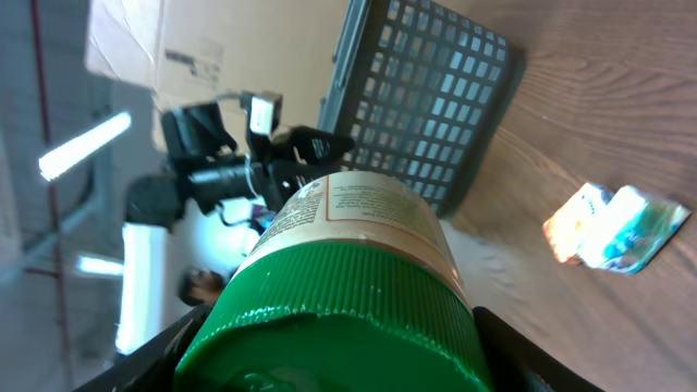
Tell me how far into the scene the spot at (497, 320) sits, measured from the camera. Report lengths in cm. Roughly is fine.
8 cm
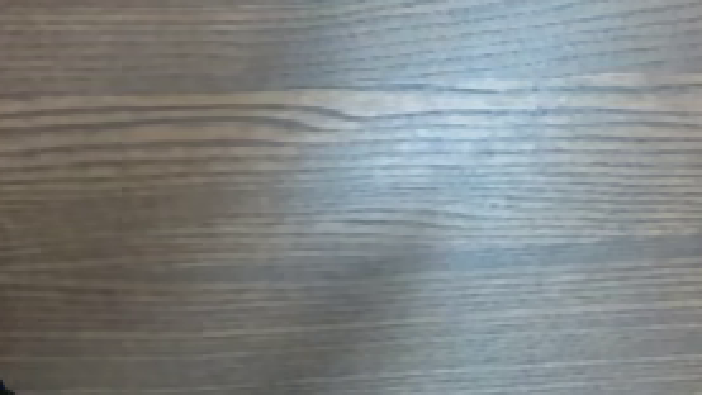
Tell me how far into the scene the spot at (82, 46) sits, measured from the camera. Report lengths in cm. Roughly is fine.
35 cm
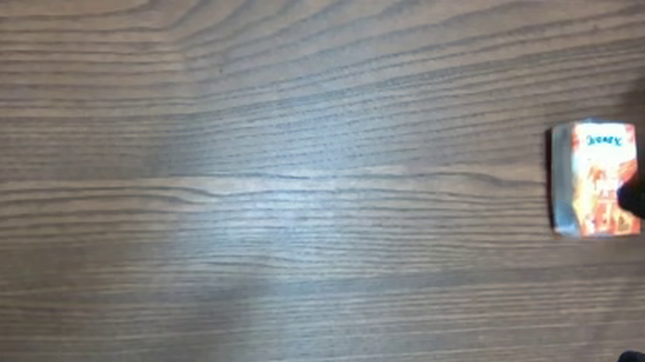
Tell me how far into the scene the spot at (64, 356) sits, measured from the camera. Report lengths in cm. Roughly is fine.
31 cm
